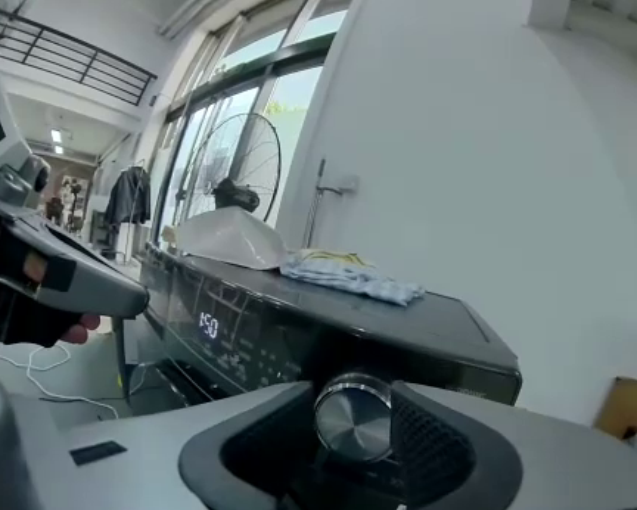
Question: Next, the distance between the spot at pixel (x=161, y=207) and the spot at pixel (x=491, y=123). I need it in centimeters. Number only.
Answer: 325.7

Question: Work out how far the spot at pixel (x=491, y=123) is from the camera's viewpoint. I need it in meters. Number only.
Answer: 0.695

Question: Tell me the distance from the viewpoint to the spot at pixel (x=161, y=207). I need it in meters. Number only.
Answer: 2.570

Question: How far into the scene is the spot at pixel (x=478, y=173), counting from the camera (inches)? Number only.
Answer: 28.3

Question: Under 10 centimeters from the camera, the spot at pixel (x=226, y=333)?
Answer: no

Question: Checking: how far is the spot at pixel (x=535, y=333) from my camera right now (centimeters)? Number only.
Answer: 56.3

